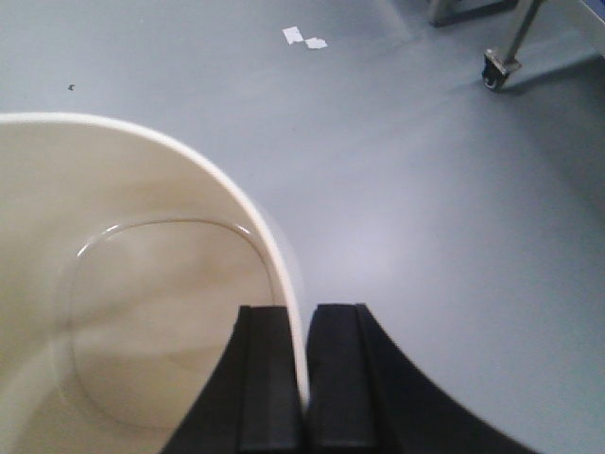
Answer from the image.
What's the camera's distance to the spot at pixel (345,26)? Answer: 156 cm.
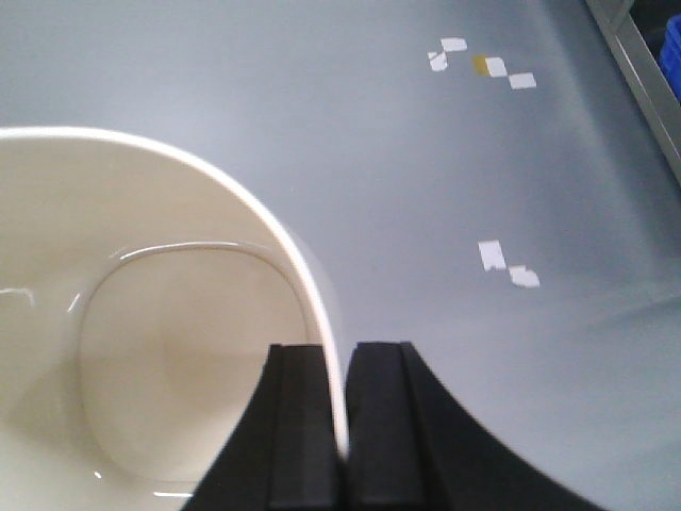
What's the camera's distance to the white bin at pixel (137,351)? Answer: 19 cm.
